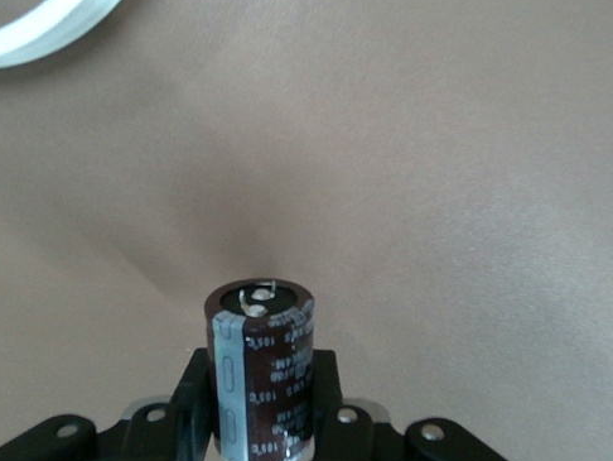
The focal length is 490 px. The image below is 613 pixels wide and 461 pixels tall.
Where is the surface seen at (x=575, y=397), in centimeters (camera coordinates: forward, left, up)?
(20.8, -11.2, -6.9)

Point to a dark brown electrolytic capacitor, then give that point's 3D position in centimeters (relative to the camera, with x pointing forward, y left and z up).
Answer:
(262, 366), at (12.4, 1.1, -3.4)

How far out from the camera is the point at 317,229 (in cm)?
18.9

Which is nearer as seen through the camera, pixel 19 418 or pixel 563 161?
pixel 563 161

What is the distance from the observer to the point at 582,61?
0.550ft

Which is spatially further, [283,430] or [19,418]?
[19,418]

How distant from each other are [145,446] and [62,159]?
0.402 feet

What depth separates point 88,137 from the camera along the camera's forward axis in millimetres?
180

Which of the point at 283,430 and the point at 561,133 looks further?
the point at 561,133

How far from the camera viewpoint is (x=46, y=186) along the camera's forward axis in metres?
0.187

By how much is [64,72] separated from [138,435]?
5.17 inches

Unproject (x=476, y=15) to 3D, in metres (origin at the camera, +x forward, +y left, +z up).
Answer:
(0.164, -0.058, 0.073)

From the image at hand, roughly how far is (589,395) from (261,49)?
7.53 inches

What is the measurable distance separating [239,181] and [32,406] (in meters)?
0.141

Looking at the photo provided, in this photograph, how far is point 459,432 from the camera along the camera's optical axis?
11.3 centimetres

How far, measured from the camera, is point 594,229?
0.609 ft

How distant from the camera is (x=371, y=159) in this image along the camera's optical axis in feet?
0.591

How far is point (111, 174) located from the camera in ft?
0.605
